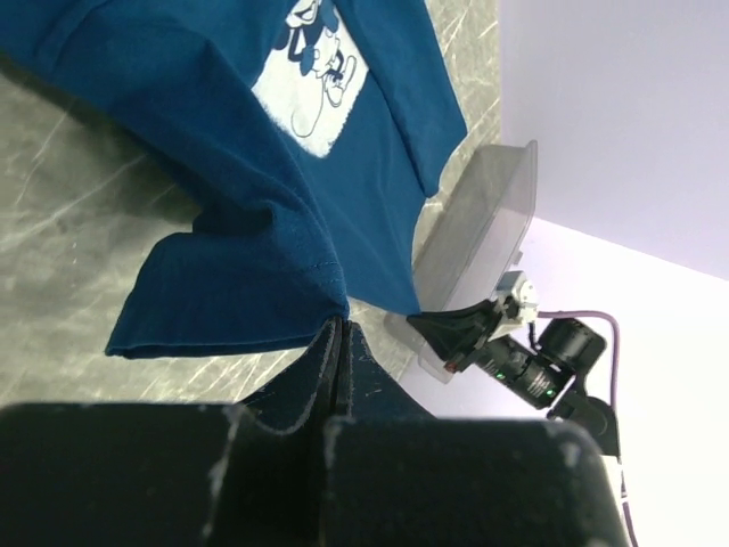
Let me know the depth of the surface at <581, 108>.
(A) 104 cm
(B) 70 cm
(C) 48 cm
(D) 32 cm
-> (B)
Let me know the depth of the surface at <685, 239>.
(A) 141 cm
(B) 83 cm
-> (B)
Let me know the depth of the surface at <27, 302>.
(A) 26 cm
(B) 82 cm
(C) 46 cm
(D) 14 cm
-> (A)
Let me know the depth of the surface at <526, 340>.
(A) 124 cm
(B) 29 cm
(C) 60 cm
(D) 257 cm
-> (C)
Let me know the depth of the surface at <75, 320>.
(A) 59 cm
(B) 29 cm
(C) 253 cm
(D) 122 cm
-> (B)
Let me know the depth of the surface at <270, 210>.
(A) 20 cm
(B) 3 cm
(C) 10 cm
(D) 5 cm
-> (A)
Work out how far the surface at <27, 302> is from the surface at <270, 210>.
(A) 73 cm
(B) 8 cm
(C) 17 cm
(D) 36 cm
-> (C)
